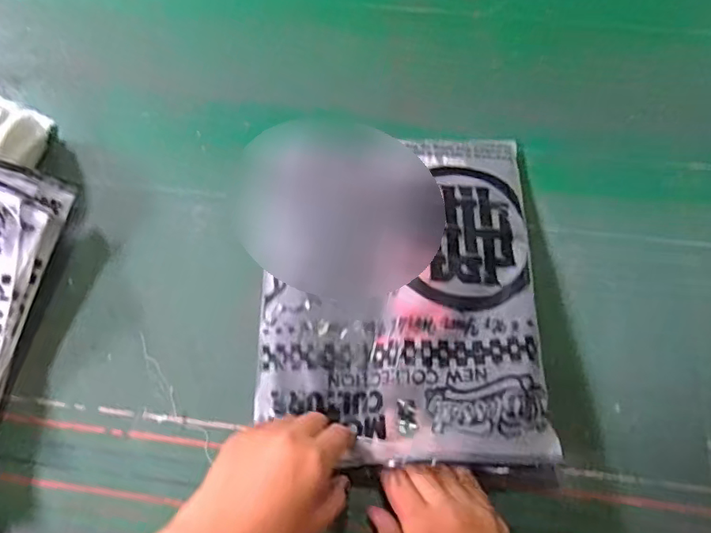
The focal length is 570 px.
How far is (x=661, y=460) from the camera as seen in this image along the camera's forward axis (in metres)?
0.481

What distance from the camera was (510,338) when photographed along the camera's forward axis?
472mm

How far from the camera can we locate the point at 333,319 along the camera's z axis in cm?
49.2

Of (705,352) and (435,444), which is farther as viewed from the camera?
(705,352)

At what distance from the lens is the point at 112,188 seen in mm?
558

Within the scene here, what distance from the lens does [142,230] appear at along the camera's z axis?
0.539m

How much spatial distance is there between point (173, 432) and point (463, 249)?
0.960ft

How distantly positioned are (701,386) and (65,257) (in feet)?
1.885

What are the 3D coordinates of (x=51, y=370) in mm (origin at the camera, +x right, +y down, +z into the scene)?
(-265, 90, 482)

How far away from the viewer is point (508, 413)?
43.5 cm

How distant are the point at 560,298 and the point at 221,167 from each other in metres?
0.352

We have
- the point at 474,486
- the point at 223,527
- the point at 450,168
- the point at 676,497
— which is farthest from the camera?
the point at 450,168

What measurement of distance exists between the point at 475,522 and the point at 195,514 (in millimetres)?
187

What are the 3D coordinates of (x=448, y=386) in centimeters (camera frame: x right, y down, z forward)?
(7.2, 9.4, 45.6)

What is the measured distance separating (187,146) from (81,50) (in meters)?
0.188

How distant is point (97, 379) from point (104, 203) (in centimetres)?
17.6

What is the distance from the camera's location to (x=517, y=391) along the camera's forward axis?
1.454 feet

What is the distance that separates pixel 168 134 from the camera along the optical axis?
0.593 m

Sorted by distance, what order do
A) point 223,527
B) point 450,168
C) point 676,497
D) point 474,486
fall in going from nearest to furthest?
point 223,527 < point 474,486 < point 676,497 < point 450,168

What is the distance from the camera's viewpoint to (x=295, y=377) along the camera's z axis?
474mm

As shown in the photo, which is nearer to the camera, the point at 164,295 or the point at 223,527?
the point at 223,527

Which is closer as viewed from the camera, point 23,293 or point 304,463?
point 304,463

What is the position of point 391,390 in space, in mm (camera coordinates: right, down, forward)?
(28, 99, 460)
